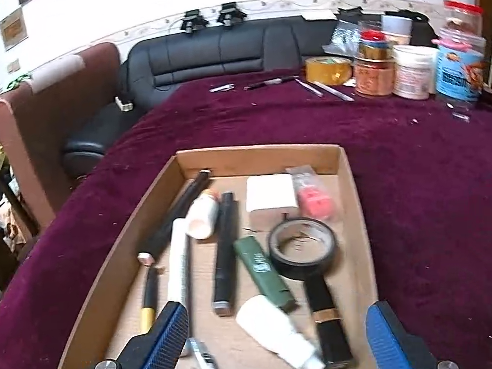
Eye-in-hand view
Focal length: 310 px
If you spun the picture half a turn, which of the white tube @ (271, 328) or the black tape roll would sit higher in the frame?
Answer:
the white tube
If the white tube gets picked up only if it is not farther from the camera than the black tape roll, does the white tube get picked up?
Answer:
yes
